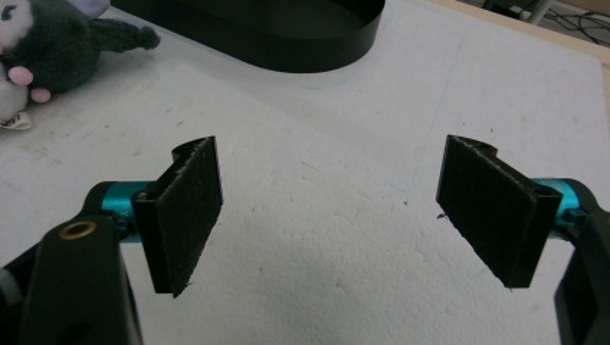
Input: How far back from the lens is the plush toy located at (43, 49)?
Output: About 17.9 cm.
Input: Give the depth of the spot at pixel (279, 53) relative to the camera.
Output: About 23.0 cm.
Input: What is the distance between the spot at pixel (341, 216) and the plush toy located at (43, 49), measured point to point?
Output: About 19.5 cm.
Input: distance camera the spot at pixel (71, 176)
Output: About 17.3 cm.
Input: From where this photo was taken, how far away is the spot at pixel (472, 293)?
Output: About 15.2 cm.
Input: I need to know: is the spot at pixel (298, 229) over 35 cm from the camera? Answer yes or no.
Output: No.
